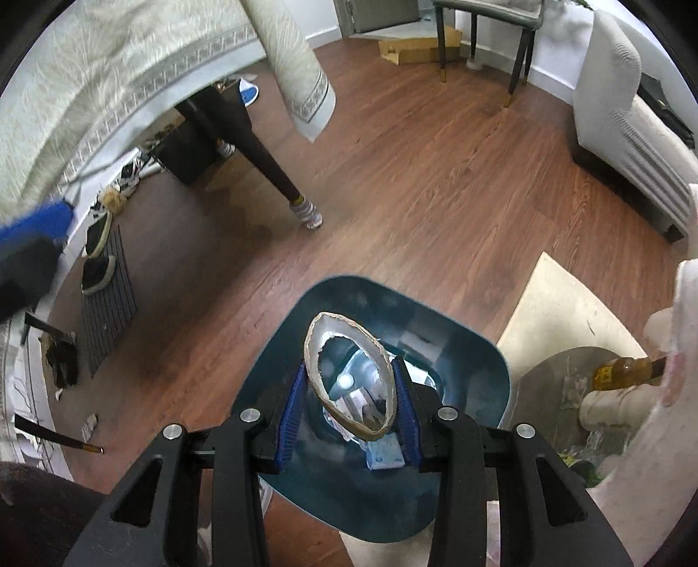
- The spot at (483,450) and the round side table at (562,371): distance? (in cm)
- I'd say 38.9 centimetres.
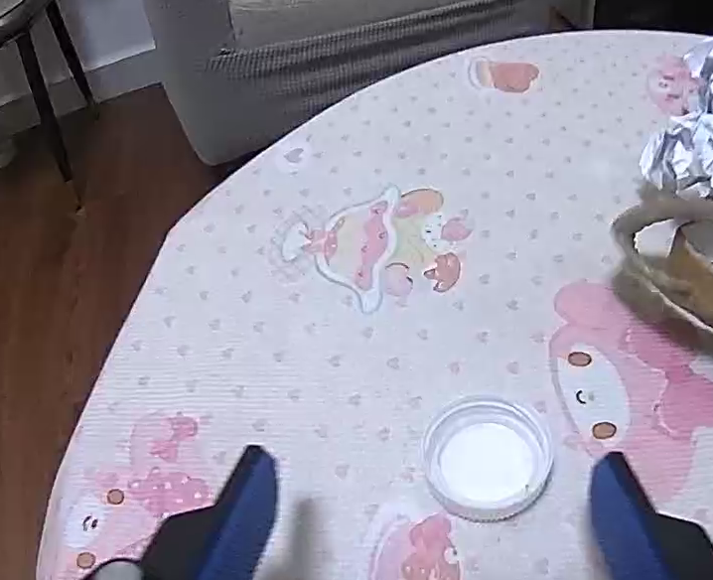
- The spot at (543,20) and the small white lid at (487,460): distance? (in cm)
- I'd say 106.3 centimetres.
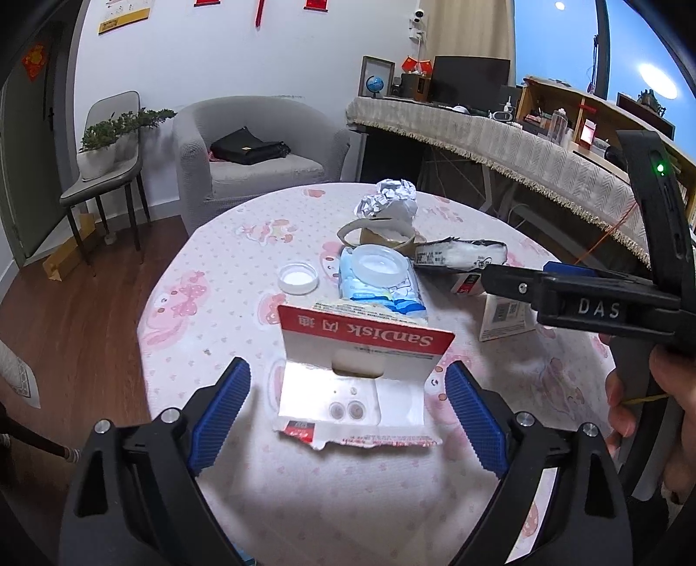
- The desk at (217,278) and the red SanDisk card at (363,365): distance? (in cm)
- I'd say 13.4 centimetres.
